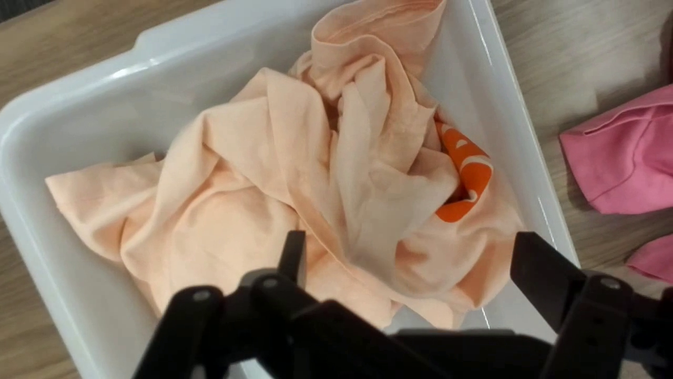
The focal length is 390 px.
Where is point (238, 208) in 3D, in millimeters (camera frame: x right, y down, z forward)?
(-63, 11, 249)

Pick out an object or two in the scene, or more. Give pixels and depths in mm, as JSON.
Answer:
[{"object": "white bin", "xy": [94, 121], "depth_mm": 213}, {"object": "peach shirt", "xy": [252, 137], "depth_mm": 233}]

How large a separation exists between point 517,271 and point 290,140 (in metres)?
0.140

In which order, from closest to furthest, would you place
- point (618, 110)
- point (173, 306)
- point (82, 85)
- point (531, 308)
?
1. point (173, 306)
2. point (82, 85)
3. point (531, 308)
4. point (618, 110)

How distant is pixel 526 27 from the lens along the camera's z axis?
0.297 m

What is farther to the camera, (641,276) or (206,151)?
(641,276)

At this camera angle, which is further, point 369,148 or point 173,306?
point 369,148

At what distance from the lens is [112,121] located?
22.2 centimetres

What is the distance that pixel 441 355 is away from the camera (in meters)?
0.088

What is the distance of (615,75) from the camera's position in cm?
30.4

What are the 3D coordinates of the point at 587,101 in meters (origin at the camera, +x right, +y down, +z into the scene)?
(0.199, -0.071, 0.306)

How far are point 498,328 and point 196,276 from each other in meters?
0.240

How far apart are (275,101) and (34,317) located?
25.7cm

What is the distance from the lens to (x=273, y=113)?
22.6 cm

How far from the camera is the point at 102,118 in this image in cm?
21.4

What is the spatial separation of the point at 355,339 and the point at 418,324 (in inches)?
10.07

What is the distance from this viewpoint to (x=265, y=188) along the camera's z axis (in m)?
0.248

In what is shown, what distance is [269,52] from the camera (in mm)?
215
